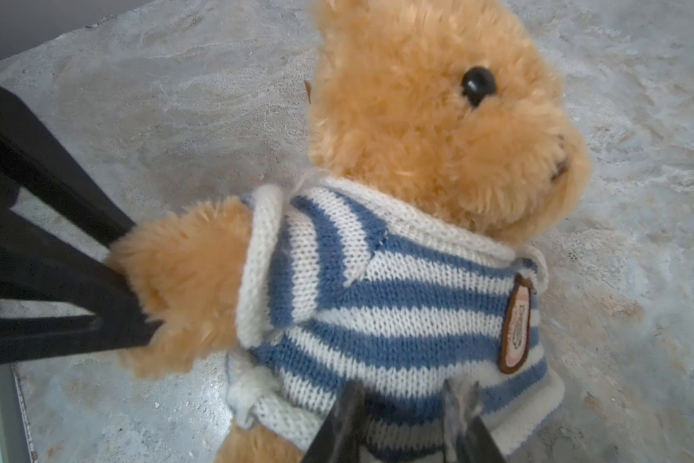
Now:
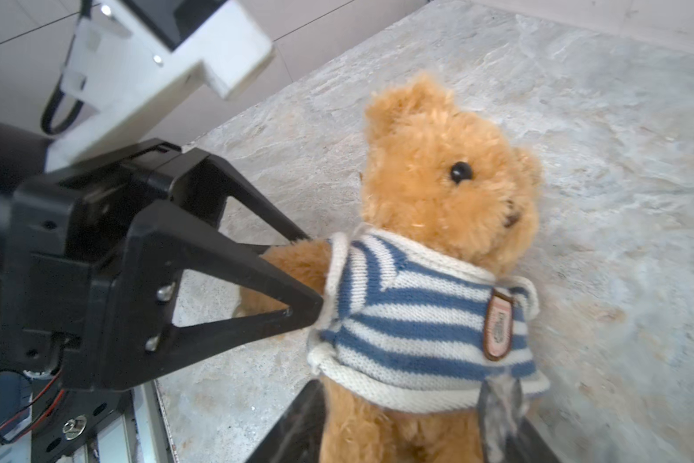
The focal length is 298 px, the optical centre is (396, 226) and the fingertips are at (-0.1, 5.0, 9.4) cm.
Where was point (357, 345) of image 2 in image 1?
[314, 371]
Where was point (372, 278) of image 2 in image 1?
[328, 266]
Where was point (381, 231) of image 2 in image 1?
[344, 181]
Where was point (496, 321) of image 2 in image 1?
[516, 321]
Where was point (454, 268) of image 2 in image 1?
[463, 245]
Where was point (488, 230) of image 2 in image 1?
[527, 184]
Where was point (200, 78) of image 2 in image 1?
out of view
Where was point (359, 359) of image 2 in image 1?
[320, 398]
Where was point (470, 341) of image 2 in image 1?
[485, 357]
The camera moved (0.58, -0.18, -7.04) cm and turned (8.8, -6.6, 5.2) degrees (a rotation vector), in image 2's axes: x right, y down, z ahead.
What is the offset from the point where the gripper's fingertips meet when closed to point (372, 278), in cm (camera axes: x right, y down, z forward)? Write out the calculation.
Same point in image 1: (328, 266)
Lens distortion: small
Without the rotation = (328, 266) rotated by (-8.8, 6.6, -5.2) degrees = (368, 317)
Shift in y = 317 - 278 = 39 px
Pixels from centre = 317 - 226 = 91 px
Depth = (focal length * move down - pixels from centre * move ahead) / shift = (298 * (-0.18) - 91 * (-7.04)) / 39 = (-53.64 - (-640.64)) / 39 = 587 / 39 = 15.1 cm
Right of the camera = (x - centre x) * depth / focal length = (372 - 396) * 15.1 / 298 = -1.2 cm
Down from the camera = (y - centre y) * depth / focal length = (278 - 226) * 15.1 / 298 = 2.6 cm
Offset = (right, down, depth) - fingertips = (-1.2, 2.6, 15.1) - (-0.1, 5.0, 9.4) = (-1.1, -2.4, 5.7) cm
Would closing now pinch that exact spot? no
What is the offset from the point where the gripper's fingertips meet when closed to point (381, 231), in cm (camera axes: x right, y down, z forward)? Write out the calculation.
Same point in image 1: (344, 181)
Lens distortion: small
Without the rotation = (344, 181) rotated by (-8.8, 6.6, -5.2) degrees = (377, 231)
Shift in x = 377 - 381 = -4 px, too small to triangulate
Depth: about 17.2 cm
Right of the camera = (x - centre x) * depth / focal length = (381 - 396) * 17.2 / 298 = -0.9 cm
Down from the camera = (y - centre y) * depth / focal length = (231 - 226) * 17.2 / 298 = 0.3 cm
Offset = (right, down, depth) - fingertips = (-0.9, 0.3, 17.2) - (-0.1, 5.0, 9.4) = (-0.8, -4.7, 7.8) cm
Would closing now pinch that exact spot? no
